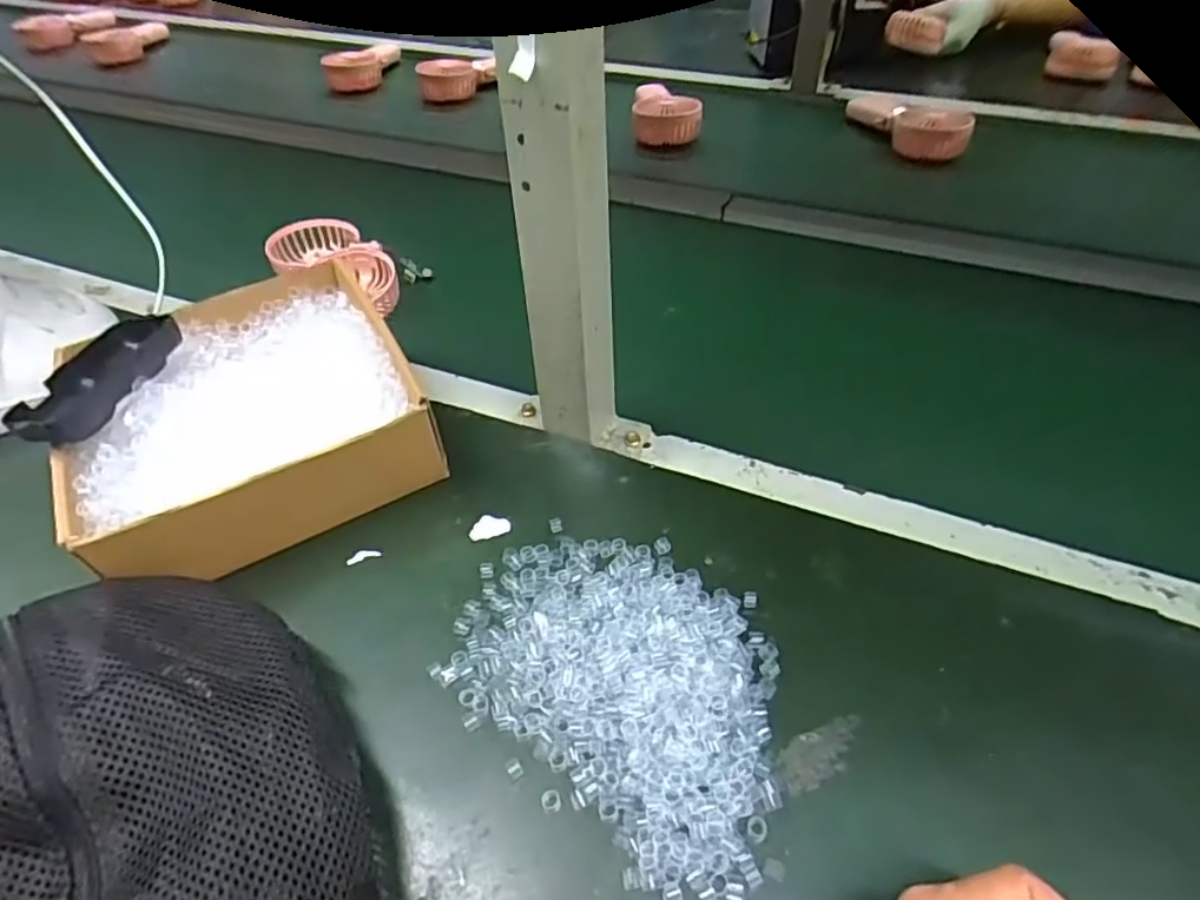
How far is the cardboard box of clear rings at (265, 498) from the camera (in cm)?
47.4
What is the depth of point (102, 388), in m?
0.43
